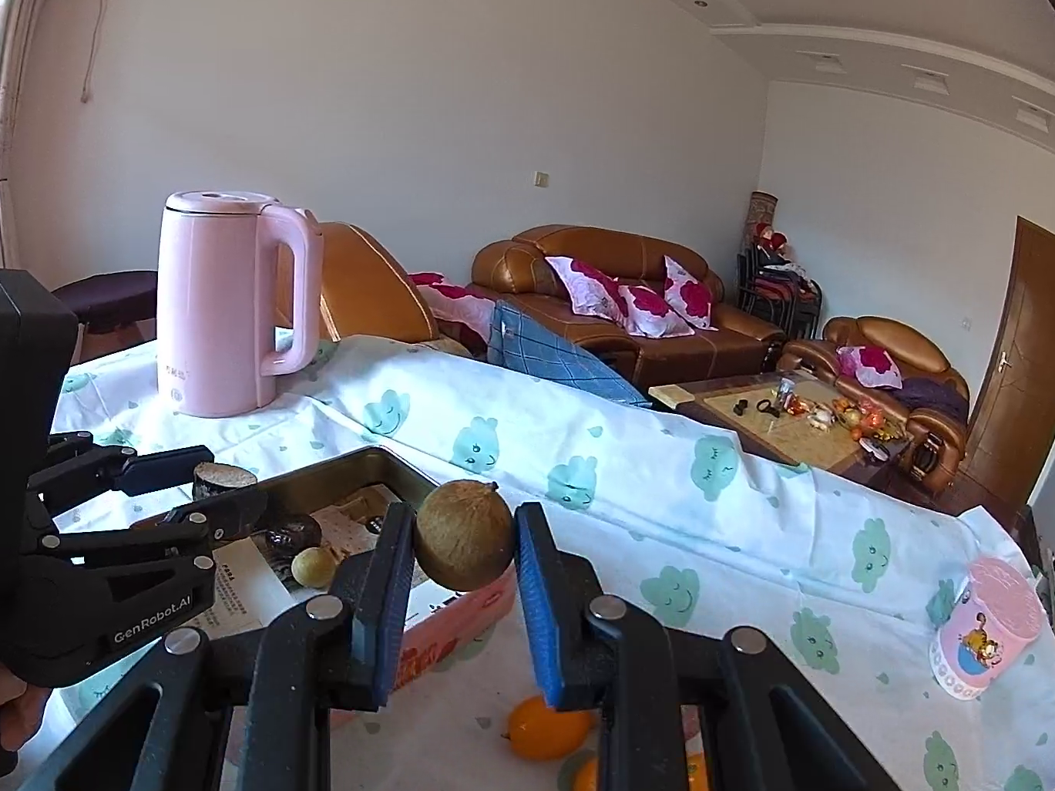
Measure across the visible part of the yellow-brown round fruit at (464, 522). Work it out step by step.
Real size ≈ 2.8 cm
Opposite edges: (464, 480), (464, 591)
Size in pixels = 591 − 480 = 111 px
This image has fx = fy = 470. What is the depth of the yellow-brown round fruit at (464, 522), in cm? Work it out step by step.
Depth = focal length × real size / size in pixels = 470 × 2.8 / 111 = 11.9 cm
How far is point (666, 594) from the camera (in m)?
0.29
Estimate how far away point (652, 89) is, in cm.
260.7
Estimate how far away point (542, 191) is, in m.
2.59
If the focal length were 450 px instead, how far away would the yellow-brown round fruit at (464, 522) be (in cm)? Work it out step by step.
Depth = focal length × real size / size in pixels = 450 × 2.8 / 111 = 11.4 cm
